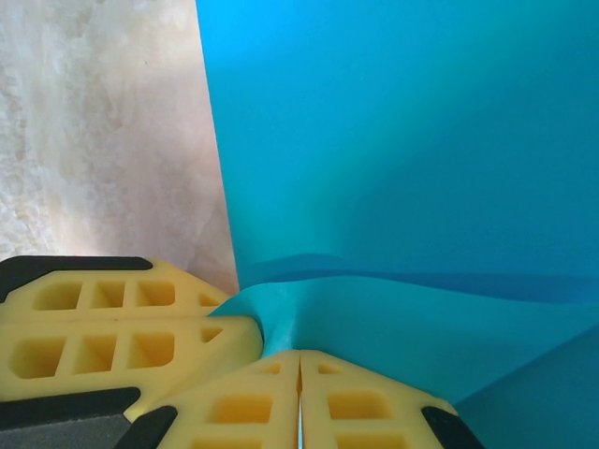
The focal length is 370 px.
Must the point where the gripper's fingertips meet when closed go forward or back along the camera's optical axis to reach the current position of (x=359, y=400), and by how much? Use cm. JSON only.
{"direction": "back", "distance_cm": 2.3}

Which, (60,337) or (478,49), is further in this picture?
(60,337)

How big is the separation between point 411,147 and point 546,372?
0.045 m

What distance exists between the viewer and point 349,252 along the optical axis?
0.082 metres

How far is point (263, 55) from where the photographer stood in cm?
8.7

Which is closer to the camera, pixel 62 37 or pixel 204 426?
pixel 204 426

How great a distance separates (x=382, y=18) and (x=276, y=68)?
28mm

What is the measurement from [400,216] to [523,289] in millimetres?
25

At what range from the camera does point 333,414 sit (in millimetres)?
70

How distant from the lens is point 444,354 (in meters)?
0.070

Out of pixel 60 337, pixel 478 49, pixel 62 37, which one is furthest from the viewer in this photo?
pixel 62 37

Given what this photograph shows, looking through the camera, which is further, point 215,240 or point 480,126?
point 215,240

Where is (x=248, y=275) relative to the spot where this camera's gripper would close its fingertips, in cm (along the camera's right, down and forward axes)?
(-1.6, -2.2, 1.4)

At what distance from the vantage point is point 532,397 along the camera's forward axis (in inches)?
2.47

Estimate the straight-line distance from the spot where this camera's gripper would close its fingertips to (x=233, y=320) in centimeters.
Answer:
2.1

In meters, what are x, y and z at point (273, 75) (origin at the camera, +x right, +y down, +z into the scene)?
(-0.006, -0.036, 0.086)

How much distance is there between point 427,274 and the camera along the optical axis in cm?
7.1

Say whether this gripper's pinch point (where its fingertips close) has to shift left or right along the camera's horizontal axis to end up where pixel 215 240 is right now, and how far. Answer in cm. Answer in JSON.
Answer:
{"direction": "left", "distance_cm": 2.7}

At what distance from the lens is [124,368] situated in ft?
0.252

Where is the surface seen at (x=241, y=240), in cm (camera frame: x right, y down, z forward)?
(-1.7, 0.4, 10.6)

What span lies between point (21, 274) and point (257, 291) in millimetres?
61

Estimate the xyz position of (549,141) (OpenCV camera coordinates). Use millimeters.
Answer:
(38, -13, 55)

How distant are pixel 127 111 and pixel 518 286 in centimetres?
13.6

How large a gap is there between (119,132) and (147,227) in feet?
0.128

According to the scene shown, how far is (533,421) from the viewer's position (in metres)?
0.064

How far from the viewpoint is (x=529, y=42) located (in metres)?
0.054

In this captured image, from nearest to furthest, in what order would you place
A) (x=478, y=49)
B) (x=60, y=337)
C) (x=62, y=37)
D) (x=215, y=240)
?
(x=478, y=49) < (x=60, y=337) < (x=215, y=240) < (x=62, y=37)
